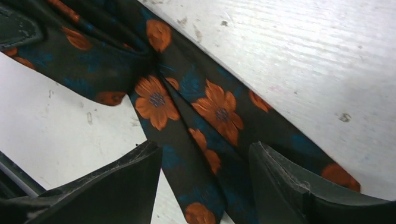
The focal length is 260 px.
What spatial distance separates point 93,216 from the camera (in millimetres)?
66

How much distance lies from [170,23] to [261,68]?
76mm

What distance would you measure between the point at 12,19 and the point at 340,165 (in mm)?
212

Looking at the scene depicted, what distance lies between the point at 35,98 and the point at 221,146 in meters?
0.22

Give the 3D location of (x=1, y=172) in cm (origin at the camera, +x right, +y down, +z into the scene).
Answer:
(-26.1, 7.9, 34.9)

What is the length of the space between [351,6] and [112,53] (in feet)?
0.49

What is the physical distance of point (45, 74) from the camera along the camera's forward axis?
182 millimetres

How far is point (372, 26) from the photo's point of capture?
13.0cm

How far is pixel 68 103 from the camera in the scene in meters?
0.26

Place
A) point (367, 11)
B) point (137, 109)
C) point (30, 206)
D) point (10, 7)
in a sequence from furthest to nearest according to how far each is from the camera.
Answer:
1. point (137, 109)
2. point (10, 7)
3. point (367, 11)
4. point (30, 206)

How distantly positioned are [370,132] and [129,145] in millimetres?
177

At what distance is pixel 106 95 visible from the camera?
19.2 cm

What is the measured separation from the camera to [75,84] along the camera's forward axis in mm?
183

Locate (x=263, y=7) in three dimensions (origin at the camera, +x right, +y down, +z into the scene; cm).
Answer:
(4.0, -6.4, 15.7)

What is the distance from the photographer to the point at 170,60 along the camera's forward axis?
18.7 cm

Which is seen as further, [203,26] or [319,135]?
[203,26]

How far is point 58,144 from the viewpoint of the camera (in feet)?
0.90

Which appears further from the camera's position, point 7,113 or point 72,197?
point 7,113

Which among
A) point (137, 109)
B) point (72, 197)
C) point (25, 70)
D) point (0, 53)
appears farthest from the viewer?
point (0, 53)

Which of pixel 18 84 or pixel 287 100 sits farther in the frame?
pixel 18 84

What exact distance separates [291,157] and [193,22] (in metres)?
0.11

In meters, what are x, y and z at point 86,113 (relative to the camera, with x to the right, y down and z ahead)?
(-0.104, 0.002, 0.246)

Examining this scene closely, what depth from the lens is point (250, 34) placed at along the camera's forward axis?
0.16 meters
